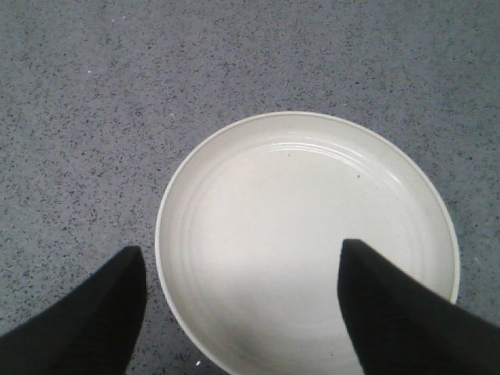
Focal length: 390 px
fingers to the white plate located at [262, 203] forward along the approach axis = 16 centimeters.
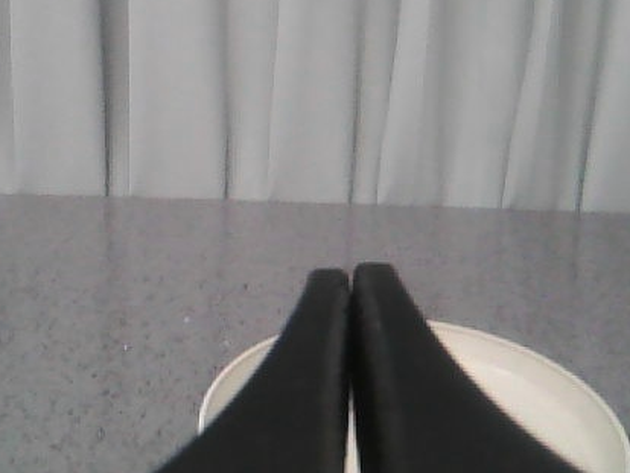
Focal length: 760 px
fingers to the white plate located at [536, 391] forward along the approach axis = 22 centimeters.
